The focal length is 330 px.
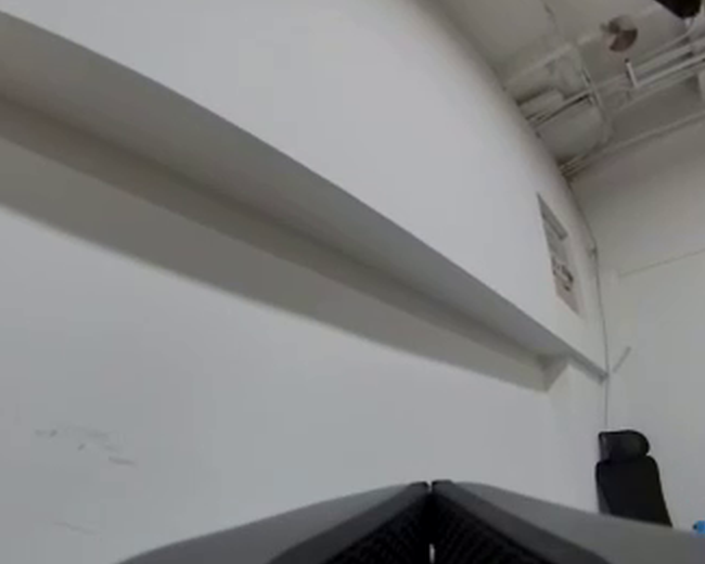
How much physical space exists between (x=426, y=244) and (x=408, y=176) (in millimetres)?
150

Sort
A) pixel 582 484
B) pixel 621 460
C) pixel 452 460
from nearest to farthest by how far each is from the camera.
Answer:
1. pixel 452 460
2. pixel 582 484
3. pixel 621 460

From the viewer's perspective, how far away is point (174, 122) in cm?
43.0

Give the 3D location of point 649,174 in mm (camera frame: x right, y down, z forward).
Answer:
(1965, -817, 1649)

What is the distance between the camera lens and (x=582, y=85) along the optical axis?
60.29 inches

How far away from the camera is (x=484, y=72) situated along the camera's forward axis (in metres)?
1.468

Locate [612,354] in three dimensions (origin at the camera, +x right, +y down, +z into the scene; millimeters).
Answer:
(1475, 388, 1467)

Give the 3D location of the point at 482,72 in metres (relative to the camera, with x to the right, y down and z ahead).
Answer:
(0.602, -1.070, 1.433)

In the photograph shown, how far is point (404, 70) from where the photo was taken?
2.718 ft

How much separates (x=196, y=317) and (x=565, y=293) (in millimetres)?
1501

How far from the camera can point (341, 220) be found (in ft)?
1.934

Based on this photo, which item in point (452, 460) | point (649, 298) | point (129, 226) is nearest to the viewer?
point (129, 226)

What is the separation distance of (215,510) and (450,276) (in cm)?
63.4

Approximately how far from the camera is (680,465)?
3.284 ft

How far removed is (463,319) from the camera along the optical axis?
2.998 feet

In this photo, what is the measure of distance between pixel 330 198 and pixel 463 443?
0.678 metres

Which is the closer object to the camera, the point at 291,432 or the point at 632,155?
the point at 291,432

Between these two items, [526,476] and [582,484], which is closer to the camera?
[526,476]

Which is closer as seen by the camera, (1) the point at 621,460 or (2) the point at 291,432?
(2) the point at 291,432

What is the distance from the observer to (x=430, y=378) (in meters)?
0.757

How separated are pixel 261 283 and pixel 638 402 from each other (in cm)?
196.1

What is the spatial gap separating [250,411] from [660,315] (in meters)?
2.102

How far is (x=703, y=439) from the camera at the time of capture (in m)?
0.961
